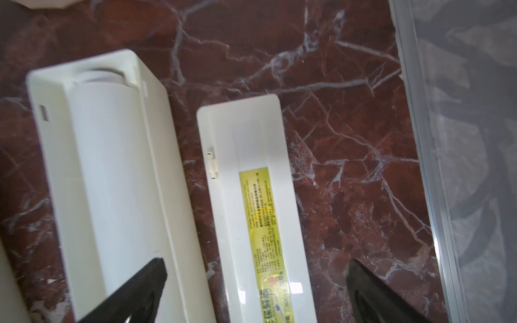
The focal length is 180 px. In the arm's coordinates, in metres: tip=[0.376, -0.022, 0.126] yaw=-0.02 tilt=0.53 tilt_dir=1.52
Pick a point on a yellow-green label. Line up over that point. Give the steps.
Yellow-green label: pixel (257, 194)
Where the gripper would land: (252, 218)
Error right in the image ≈ 0.005 m
Error up in the image ≈ 0.025 m
Image right, in the arm's axes = (cos(yaw), sin(yaw)) = (cos(-0.02), sin(-0.02)) = (1.000, -0.020)
Image up, in the arm's axes = (-sin(yaw), cos(yaw)) = (0.020, 1.000)
Move = error right · image right + error up · image up = 0.005 · (1.000, -0.020) + 0.025 · (0.020, 1.000) = (0.005, 0.025) m
Target = tip + move = (0.376, -0.022) + (0.005, 0.025) = (0.381, 0.003) m
Length of the move = √(0.005² + 0.025²) = 0.025 m
Already lined up (within 0.02 m)? 0.025 ≥ 0.02, so no
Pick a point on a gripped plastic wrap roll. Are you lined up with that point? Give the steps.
Gripped plastic wrap roll: pixel (130, 231)
Where the gripper would land: (252, 218)
Error right in the image ≈ -0.100 m
Error up in the image ≈ 0.000 m
Image right, in the arm's axes = (cos(yaw), sin(yaw)) = (cos(-0.02), sin(-0.02)) = (1.000, -0.020)
Image up, in the arm's axes = (-sin(yaw), cos(yaw)) = (0.020, 1.000)
Move = error right · image right + error up · image up = -0.100 · (1.000, -0.020) + 0.000 · (0.020, 1.000) = (-0.100, 0.002) m
Target = tip + move = (0.376, -0.022) + (-0.100, 0.002) = (0.276, -0.020) m
Length of the move = √((-0.100)² + 0.002²) = 0.100 m
Lined up (within 0.02 m)? 0.100 ≥ 0.02, so no
